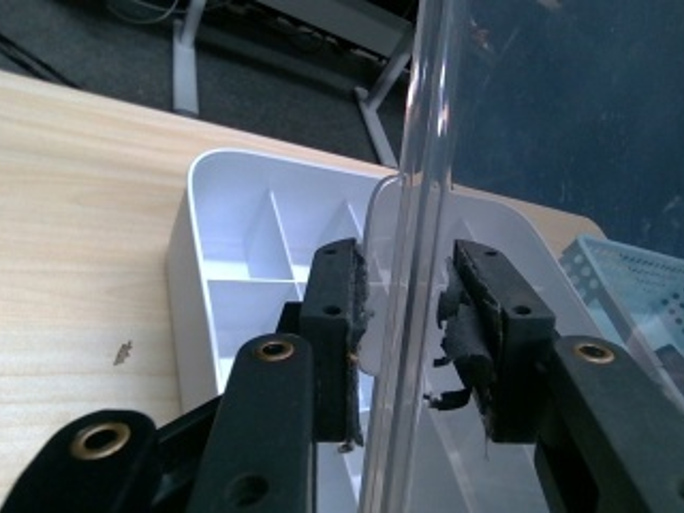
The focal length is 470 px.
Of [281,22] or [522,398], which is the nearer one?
[522,398]

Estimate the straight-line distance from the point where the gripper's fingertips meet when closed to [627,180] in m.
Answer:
0.141

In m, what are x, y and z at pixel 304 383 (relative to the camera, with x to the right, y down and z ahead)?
(-0.005, 0.017, 0.064)

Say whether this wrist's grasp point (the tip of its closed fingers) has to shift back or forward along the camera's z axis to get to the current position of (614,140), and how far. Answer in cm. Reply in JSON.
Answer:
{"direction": "forward", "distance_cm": 7.1}

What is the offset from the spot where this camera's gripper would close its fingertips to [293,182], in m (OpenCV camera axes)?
(-0.047, -0.057, 0.203)

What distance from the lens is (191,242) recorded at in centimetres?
23.8

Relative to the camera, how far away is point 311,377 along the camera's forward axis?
6.6 centimetres

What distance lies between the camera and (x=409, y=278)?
0.089 metres

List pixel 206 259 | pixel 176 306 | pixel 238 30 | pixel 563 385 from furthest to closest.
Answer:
pixel 238 30
pixel 206 259
pixel 176 306
pixel 563 385

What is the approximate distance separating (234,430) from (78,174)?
12.38 inches

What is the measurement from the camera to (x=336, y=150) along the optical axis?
163.3cm

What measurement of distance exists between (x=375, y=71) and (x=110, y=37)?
1072 mm

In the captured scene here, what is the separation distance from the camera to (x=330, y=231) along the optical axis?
358 mm

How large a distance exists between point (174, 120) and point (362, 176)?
0.177 m

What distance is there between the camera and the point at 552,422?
2.82 inches

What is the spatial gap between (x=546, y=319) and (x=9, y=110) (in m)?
0.372

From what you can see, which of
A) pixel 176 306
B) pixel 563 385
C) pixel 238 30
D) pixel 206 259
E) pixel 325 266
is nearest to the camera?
pixel 563 385

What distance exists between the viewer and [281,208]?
0.329m

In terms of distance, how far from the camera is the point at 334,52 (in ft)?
6.749

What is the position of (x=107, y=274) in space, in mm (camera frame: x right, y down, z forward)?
(-138, 11, 281)

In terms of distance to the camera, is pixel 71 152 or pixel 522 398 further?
pixel 71 152

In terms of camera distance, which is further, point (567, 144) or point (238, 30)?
point (238, 30)

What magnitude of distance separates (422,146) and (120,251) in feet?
0.846

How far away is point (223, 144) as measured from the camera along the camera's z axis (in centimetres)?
40.6

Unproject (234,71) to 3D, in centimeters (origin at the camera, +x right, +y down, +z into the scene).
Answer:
(-37.3, -64.1, 162.5)

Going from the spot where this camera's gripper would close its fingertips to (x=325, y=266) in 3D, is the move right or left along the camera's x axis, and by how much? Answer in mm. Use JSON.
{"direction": "left", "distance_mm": 18}

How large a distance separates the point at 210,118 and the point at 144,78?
9.20 inches
